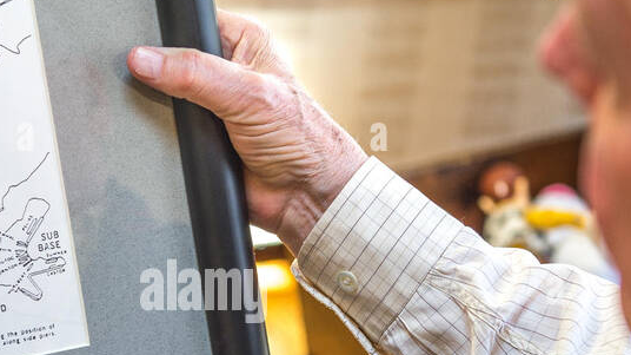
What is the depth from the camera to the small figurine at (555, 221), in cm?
237.1
